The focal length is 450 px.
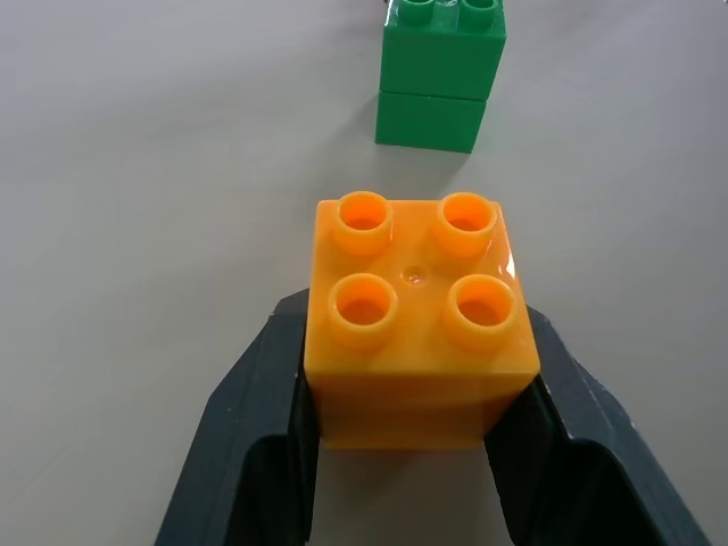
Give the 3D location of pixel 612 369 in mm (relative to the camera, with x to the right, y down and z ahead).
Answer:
(48, 18, 85)

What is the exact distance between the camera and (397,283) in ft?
0.234

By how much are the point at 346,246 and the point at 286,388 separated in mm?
25

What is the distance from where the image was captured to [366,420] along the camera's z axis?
3.07 inches

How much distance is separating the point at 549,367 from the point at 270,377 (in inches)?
1.61

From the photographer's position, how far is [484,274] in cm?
7.3

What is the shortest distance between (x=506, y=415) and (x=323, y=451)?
1.24 inches

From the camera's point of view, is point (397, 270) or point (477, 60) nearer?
point (397, 270)

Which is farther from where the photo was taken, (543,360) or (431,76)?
(431,76)

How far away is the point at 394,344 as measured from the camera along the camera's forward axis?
0.066m

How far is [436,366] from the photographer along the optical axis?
0.064 metres

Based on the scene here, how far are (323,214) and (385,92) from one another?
2.29 inches

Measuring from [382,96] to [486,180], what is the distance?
3.8 centimetres

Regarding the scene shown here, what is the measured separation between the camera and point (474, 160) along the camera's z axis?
0.132 m

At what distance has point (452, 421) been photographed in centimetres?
7.8

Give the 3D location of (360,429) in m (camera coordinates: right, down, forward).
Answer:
(-0.001, 0.028, 0.081)

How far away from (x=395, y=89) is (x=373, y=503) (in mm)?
101

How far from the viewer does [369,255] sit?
0.244ft

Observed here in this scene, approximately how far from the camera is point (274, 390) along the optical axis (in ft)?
0.201

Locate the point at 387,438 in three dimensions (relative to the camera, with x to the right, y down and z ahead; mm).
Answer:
(4, 28, 77)
